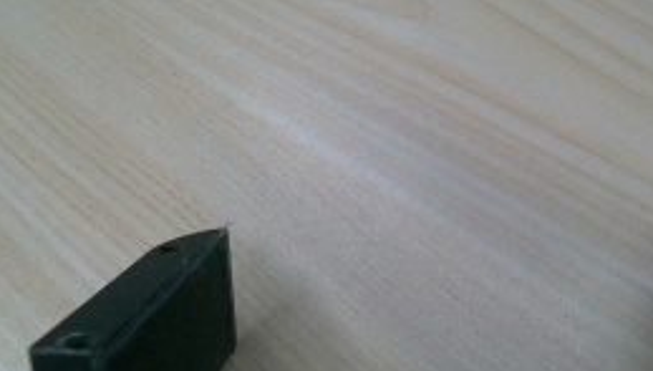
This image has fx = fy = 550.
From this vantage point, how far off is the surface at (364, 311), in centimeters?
10.4 cm.
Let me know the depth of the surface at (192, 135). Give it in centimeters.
13.2 cm.
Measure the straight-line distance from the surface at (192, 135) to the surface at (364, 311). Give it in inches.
2.3 in.
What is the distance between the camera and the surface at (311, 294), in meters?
0.108 m.
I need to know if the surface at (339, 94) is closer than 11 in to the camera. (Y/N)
Y.
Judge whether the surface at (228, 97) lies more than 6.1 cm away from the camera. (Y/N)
Y.
